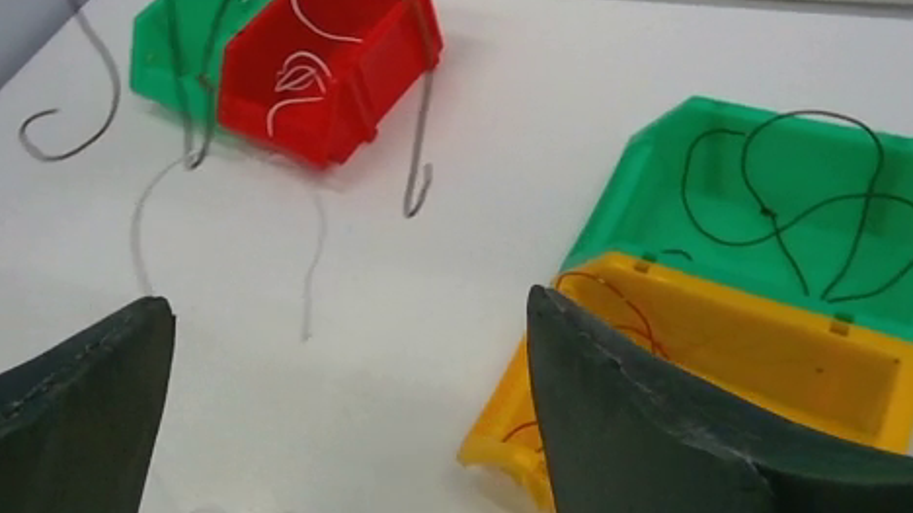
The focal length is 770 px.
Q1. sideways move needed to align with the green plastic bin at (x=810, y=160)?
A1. Right: 244mm

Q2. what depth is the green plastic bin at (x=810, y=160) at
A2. 418mm

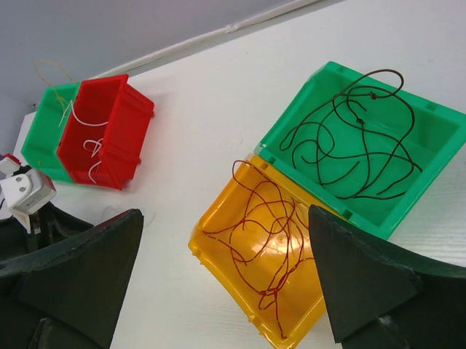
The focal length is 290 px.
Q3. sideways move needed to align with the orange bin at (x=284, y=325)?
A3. Right: 48mm

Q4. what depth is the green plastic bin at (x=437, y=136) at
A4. 253mm

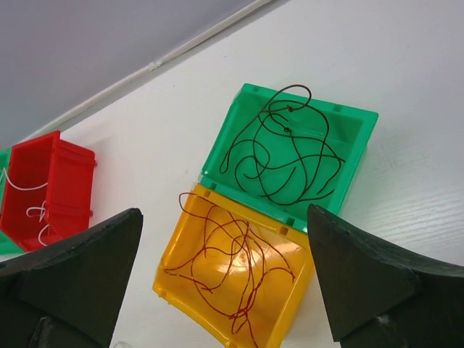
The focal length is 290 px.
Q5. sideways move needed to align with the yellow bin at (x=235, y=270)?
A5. Right: 8mm

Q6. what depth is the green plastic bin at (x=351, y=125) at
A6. 268mm

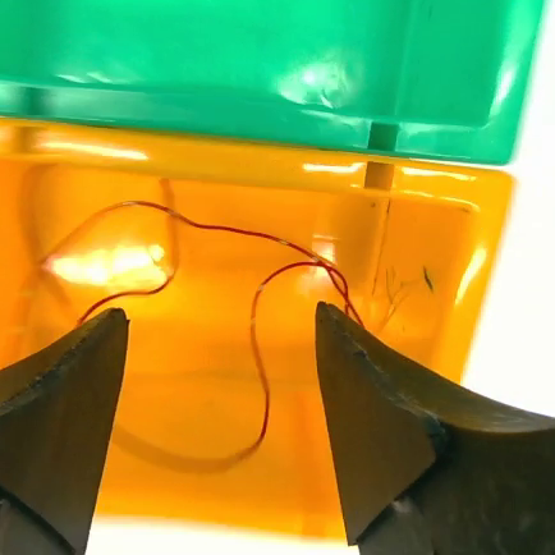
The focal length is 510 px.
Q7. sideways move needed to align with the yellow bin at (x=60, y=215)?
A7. Left: 67mm

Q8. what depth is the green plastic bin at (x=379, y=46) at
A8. 192mm

